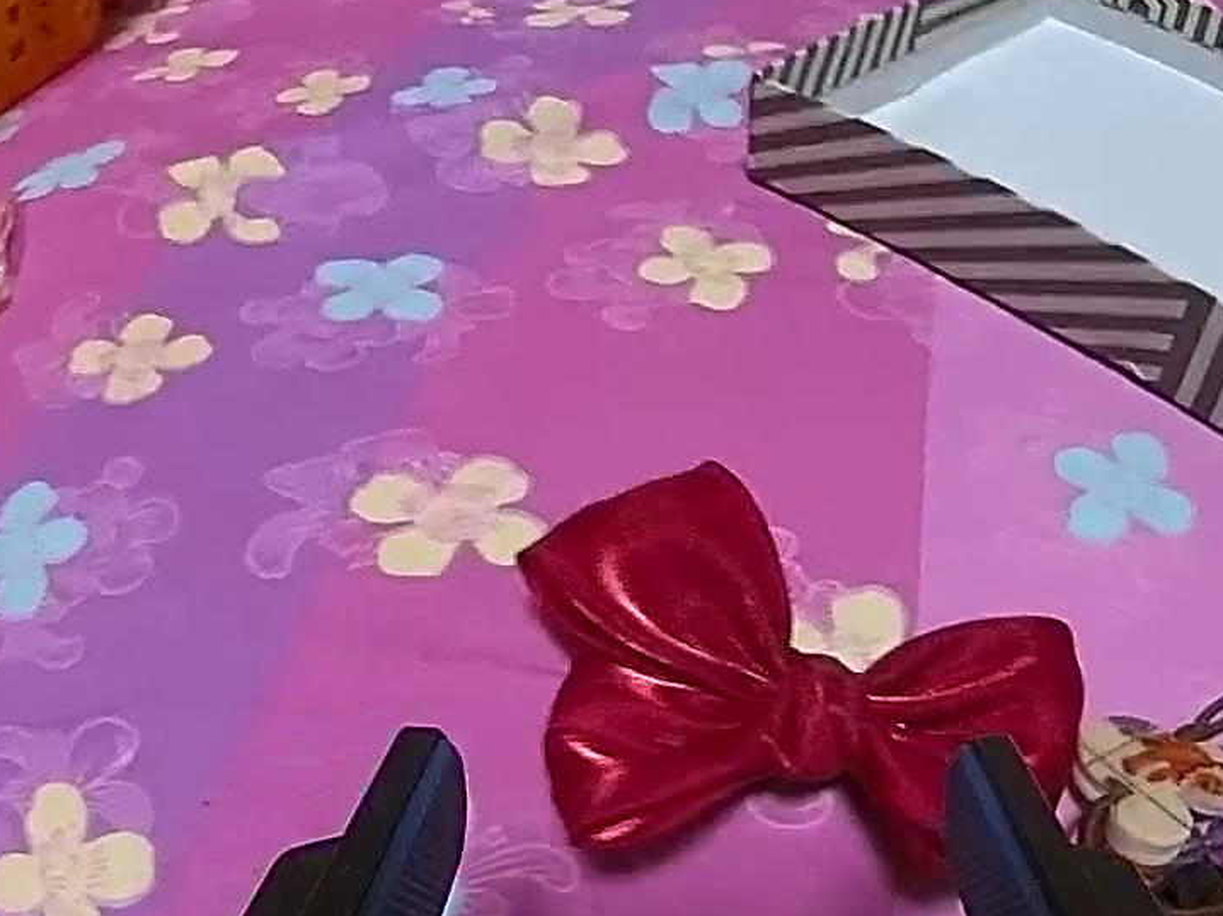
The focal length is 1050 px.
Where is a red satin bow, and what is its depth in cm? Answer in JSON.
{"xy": [690, 697], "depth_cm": 17.9}
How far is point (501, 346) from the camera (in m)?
0.27
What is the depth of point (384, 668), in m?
0.20
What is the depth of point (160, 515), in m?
0.23
